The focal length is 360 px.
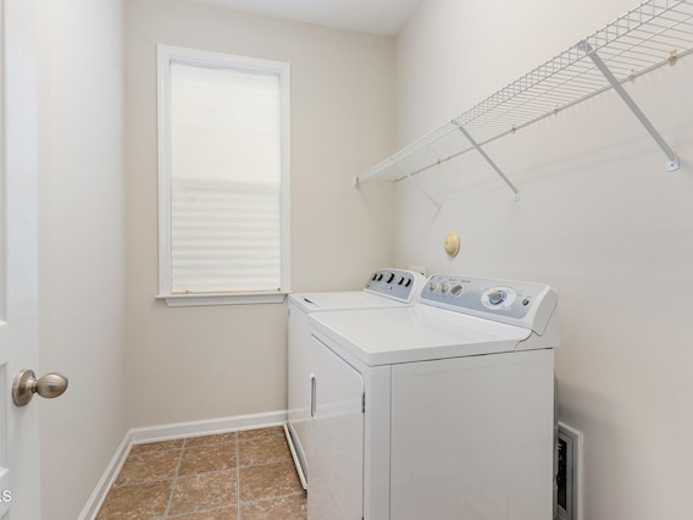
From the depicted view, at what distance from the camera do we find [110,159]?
2.02 m

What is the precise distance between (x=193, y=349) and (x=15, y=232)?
185 centimetres

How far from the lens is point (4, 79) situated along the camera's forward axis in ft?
2.31

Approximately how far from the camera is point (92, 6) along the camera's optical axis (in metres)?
1.76

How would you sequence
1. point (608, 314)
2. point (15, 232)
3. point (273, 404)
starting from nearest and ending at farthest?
1. point (15, 232)
2. point (608, 314)
3. point (273, 404)

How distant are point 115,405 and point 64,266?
1031 millimetres

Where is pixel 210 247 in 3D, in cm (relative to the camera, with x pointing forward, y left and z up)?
(246, 90, 8)

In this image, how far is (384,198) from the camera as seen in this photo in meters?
2.76

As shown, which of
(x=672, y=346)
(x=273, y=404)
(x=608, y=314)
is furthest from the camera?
(x=273, y=404)

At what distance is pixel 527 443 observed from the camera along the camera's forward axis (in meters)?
1.09

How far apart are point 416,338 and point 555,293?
47 cm

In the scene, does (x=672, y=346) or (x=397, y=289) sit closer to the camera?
(x=672, y=346)

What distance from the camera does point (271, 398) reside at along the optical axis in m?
2.56

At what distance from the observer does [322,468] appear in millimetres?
1352

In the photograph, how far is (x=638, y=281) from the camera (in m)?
1.02

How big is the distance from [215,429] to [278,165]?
1830 millimetres

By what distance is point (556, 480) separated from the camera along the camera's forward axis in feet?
4.08

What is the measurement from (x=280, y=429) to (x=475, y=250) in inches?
70.0

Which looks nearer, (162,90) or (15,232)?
(15,232)

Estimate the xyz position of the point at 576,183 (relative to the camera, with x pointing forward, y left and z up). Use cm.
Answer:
(123, -80, 26)

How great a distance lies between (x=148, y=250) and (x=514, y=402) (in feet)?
7.27

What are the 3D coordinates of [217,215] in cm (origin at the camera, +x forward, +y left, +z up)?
(248, 86, 30)

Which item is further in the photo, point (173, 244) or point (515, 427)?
point (173, 244)
